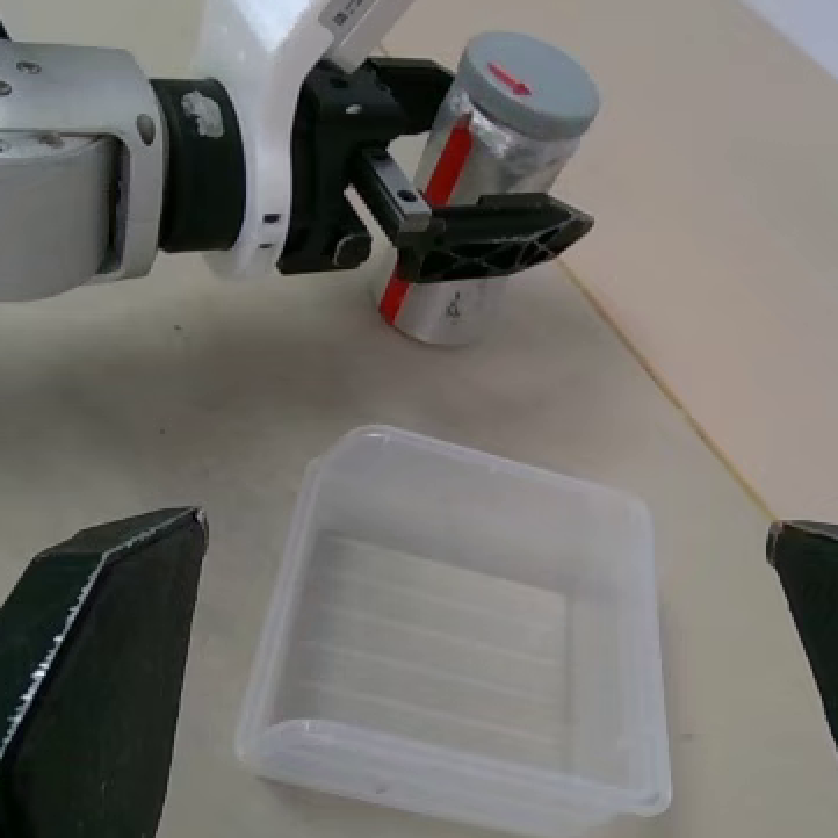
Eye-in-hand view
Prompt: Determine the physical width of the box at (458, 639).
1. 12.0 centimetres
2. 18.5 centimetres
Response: 1. 12.0 centimetres

